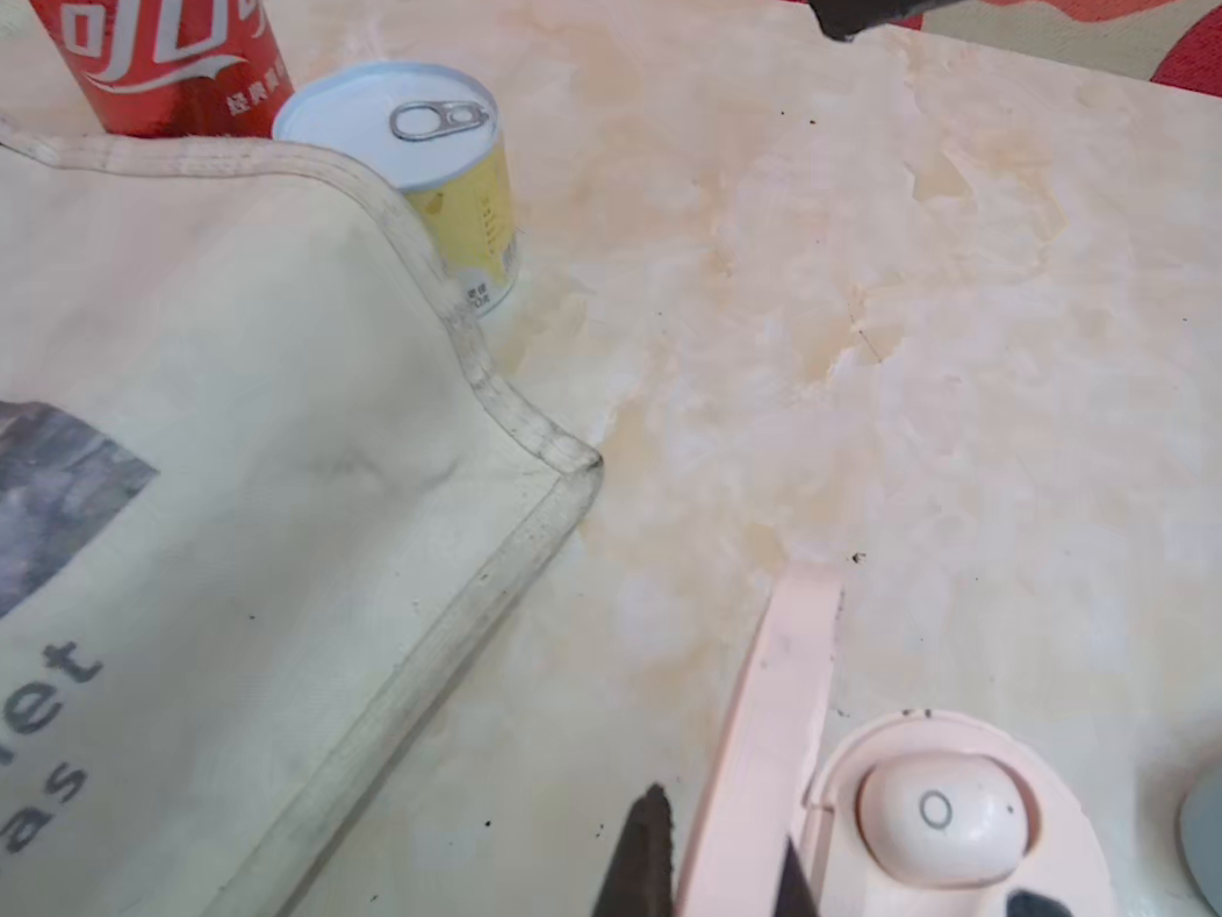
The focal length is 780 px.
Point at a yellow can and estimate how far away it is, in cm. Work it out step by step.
Location: (411, 119)
Edge pixels: (333, 74), (514, 226)
Size in pixels = √((514 − 333)² + (226 − 74)²) = 236 px
True size ≈ 8.3 cm
Depth = focal length × true size / size in pixels = 780 × 8.3 / 236 = 27.4 cm
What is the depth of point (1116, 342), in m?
0.309
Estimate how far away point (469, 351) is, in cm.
24.3
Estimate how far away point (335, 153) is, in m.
0.224
